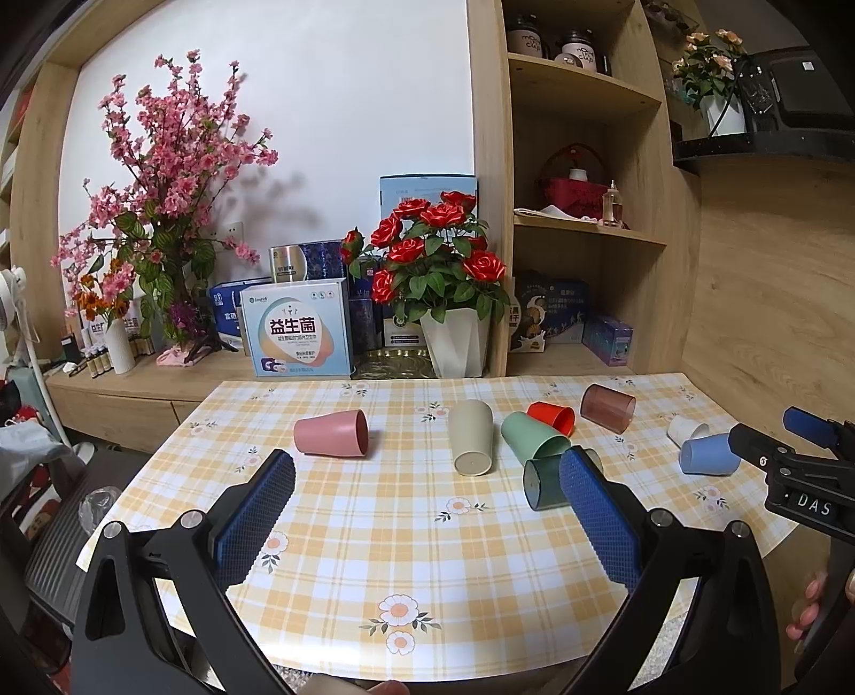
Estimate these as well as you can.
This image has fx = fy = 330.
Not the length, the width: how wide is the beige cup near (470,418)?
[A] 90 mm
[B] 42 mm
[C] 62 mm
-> C
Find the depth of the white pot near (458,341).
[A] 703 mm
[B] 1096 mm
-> A
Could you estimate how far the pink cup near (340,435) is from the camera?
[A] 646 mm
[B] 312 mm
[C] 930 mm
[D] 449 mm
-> D
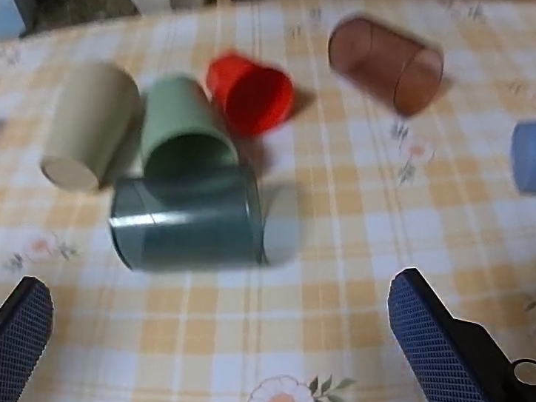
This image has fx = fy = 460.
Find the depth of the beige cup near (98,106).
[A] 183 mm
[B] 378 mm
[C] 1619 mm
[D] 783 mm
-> B
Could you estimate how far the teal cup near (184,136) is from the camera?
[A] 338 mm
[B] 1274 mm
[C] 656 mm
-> A
